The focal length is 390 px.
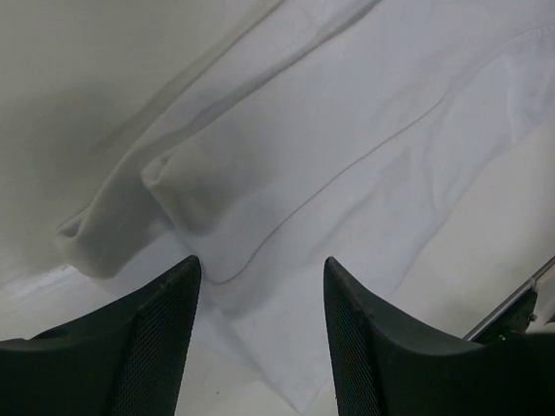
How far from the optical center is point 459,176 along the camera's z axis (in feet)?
0.963

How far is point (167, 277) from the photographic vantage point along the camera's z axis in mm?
118

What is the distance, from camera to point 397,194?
0.251m

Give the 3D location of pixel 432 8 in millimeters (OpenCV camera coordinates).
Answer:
(85, -110, 214)

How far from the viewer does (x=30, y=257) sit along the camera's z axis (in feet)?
0.454

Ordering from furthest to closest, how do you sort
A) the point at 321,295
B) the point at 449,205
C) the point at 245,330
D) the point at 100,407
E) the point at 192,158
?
the point at 449,205 > the point at 321,295 > the point at 245,330 > the point at 192,158 > the point at 100,407

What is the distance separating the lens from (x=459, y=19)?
0.758 ft

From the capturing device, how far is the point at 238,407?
0.237 meters

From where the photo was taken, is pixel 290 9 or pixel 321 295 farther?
pixel 321 295

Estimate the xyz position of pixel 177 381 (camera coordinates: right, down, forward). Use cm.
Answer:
(-3.0, 5.3, 11.4)

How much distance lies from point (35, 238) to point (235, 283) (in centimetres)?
9.2

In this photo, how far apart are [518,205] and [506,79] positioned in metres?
0.159

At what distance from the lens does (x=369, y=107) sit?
21.2 cm

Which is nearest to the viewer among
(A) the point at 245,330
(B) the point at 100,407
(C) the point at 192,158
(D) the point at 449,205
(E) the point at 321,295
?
(B) the point at 100,407

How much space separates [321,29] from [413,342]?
152 mm

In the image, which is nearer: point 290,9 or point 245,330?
point 290,9

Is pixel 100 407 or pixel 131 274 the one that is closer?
pixel 100 407

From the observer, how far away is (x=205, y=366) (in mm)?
209

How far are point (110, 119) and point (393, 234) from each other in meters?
0.197

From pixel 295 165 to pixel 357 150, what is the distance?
0.044 meters

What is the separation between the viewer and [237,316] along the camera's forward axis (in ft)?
0.669

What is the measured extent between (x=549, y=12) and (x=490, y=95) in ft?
0.270

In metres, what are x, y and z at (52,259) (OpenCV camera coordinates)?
(-0.085, 0.019, 0.143)
